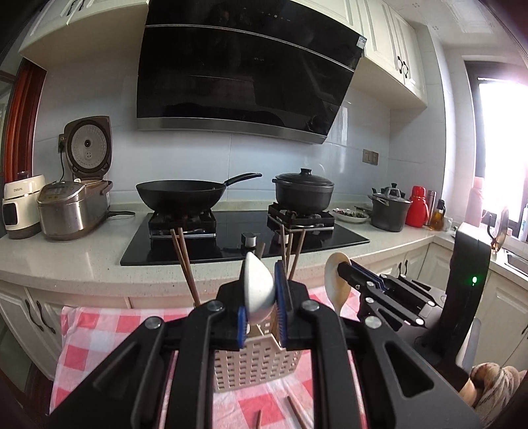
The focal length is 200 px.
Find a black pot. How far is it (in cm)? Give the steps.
Position in the image: (303, 192)
Edges: (276, 198), (333, 184)
Span in the image = sqrt((333 - 276)**2 + (198 - 184)**2) = 59 px
Real span ~ 22.6 cm
Distance from the camera = focal length * real span / span in the image = 200 * 22.6 / 59 = 76.6 cm
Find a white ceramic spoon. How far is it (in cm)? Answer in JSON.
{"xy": [338, 289], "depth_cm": 21.5}
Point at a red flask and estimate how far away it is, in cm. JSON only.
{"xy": [416, 218], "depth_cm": 92.8}
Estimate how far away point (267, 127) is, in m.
0.85
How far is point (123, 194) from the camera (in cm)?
78.9
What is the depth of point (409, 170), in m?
1.17
